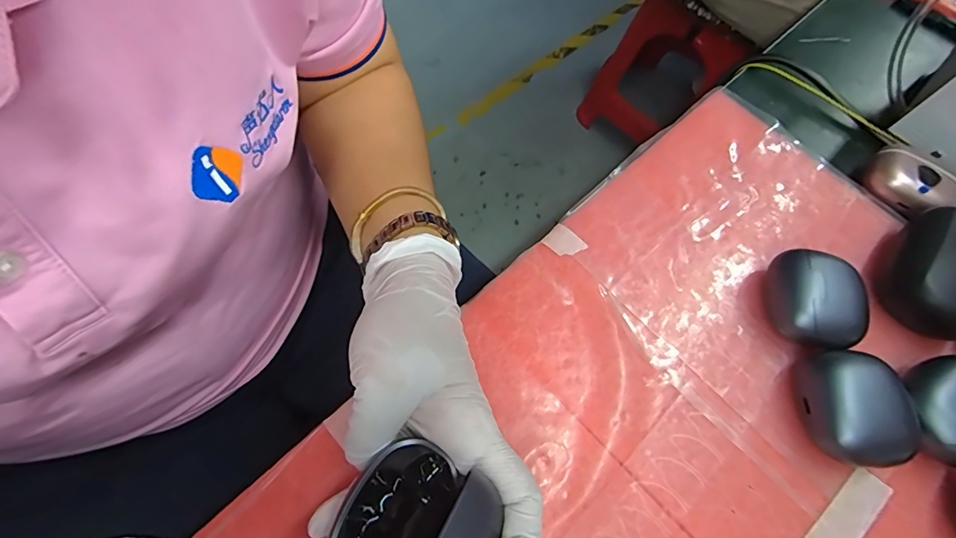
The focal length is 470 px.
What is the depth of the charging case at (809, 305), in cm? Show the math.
Edge pixels: (763, 298), (867, 298)
True span ≈ 6.0 cm
Span in the image = 867 − 763 = 104 px
Depth = focal length × true span ÷ span in the image = 470 × 6.0 ÷ 104 = 27.1 cm
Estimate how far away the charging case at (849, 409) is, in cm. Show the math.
Edge pixels: (799, 409), (915, 410)
True span ≈ 6.2 cm
Span in the image = √((915 − 799)² + (410 − 409)²) = 116 px
Depth = focal length × true span ÷ span in the image = 470 × 6.2 ÷ 116 = 25.1 cm
